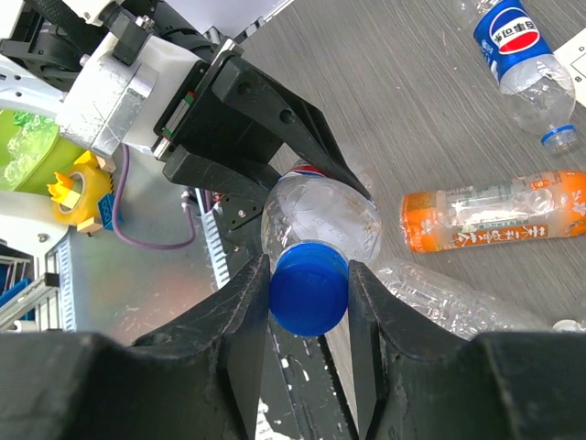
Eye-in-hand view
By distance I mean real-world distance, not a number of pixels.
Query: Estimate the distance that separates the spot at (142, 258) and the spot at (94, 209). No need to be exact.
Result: ~0.15 metres
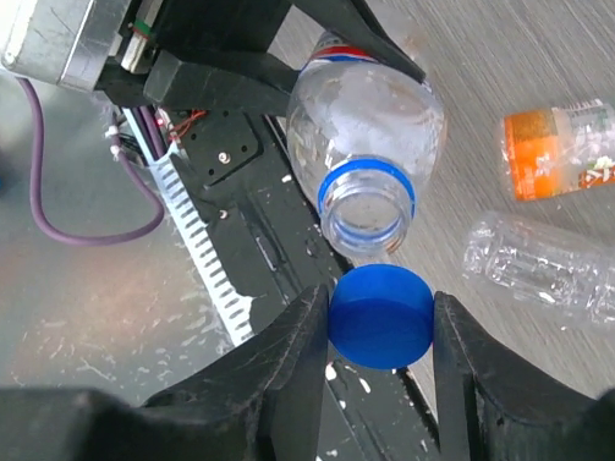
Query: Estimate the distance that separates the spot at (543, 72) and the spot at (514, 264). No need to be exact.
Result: ~0.16 metres
